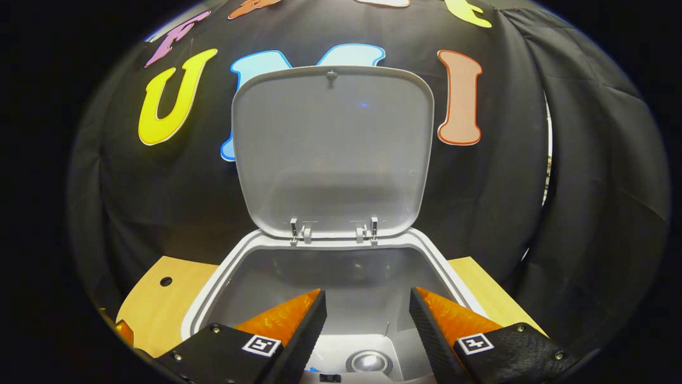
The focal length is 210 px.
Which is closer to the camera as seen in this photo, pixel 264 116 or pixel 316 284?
pixel 264 116

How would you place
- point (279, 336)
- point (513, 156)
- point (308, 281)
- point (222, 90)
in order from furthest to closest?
point (513, 156)
point (222, 90)
point (308, 281)
point (279, 336)

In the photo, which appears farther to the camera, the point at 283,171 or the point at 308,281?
the point at 308,281

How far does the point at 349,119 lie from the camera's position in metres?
0.17

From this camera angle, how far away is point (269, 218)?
218mm

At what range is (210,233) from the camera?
46.8 centimetres

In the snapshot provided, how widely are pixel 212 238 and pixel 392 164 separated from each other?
53.3 centimetres

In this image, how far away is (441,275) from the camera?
0.14m

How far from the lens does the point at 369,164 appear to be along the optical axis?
0.612 ft

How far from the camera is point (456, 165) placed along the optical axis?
448mm

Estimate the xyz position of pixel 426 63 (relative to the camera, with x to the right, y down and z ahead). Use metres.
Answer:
(0.187, -0.356, 0.357)

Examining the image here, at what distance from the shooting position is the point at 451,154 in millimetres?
436

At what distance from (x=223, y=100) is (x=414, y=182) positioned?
46.4 cm

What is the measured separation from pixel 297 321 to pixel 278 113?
0.602 feet

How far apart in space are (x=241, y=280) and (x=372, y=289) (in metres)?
0.18

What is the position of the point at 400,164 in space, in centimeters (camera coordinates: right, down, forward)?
(5.5, -3.1, 18.4)

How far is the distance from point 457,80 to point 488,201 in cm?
40.3

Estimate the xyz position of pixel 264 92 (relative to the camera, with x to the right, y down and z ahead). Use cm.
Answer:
(-7.4, -10.5, 15.7)

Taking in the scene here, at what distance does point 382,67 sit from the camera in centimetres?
14.5

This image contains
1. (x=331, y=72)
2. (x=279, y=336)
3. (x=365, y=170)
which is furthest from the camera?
(x=365, y=170)

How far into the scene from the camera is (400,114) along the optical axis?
0.538ft

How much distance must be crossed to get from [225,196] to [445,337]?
19.95 inches

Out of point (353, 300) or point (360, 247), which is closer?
point (360, 247)
